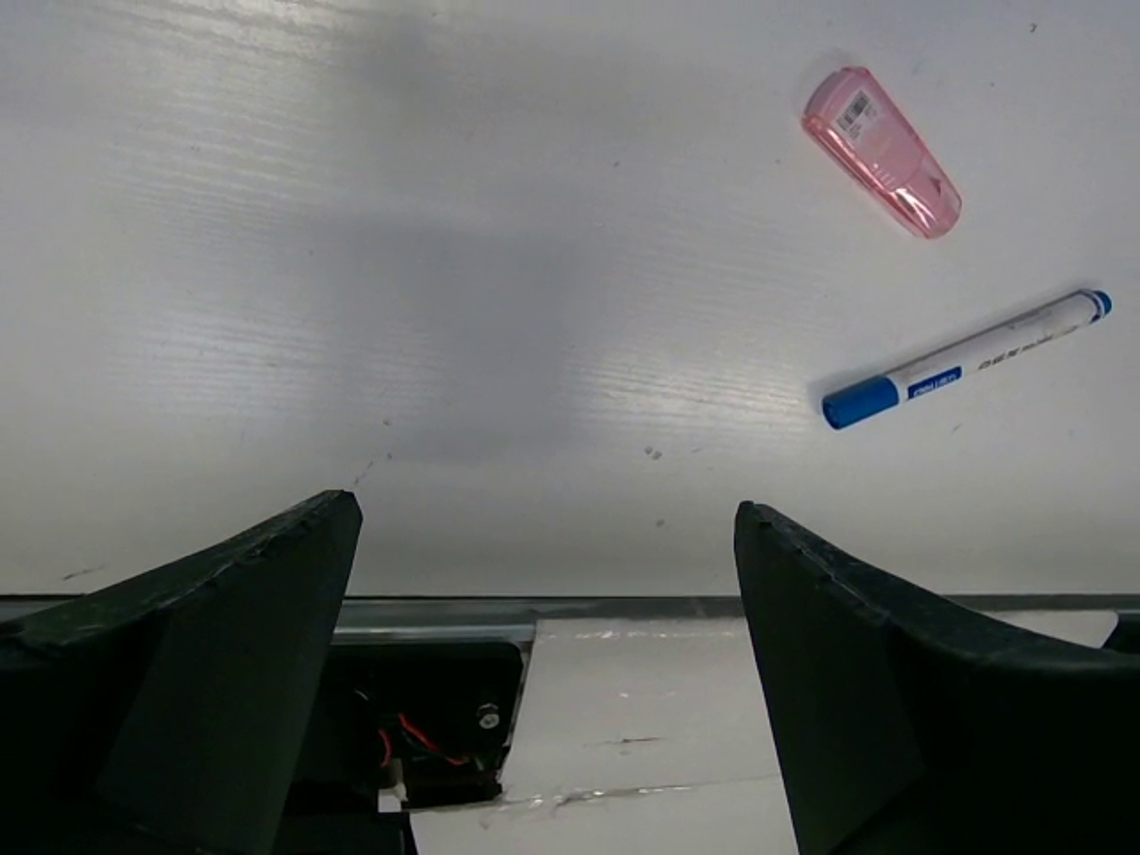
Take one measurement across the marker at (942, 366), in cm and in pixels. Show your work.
True size ≈ 14.7 cm
Edge pixels: (825, 416), (1109, 296)
Size in pixels = sqrt((1109 - 825)^2 + (416 - 296)^2) = 308 px
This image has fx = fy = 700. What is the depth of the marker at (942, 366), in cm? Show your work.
Depth = focal length * true size / size in pixels = 700 * 14.7 / 308 = 33.4 cm
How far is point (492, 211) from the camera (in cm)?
25.2
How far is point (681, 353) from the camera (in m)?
0.298
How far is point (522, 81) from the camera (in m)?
0.234
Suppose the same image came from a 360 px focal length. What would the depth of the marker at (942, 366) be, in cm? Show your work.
Depth = focal length * true size / size in pixels = 360 * 14.7 / 308 = 17.2 cm
